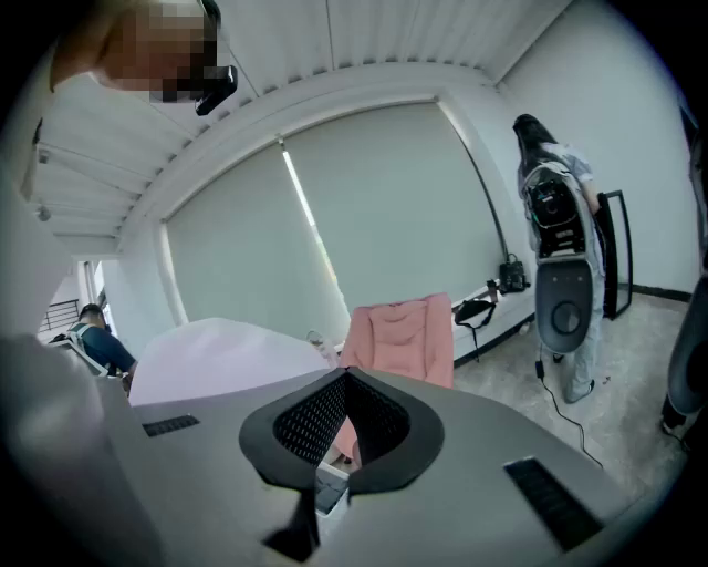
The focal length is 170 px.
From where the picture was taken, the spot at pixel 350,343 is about 0.98 metres away.
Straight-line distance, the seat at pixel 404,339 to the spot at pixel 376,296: 0.55 metres.
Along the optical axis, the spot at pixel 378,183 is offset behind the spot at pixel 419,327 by 0.47 metres.
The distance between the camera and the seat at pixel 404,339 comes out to 0.86 metres.
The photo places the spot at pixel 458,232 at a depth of 1.34 metres.
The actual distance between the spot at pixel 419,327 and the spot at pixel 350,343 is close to 0.42 metres.
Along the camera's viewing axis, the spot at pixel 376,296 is 1.36 metres out.
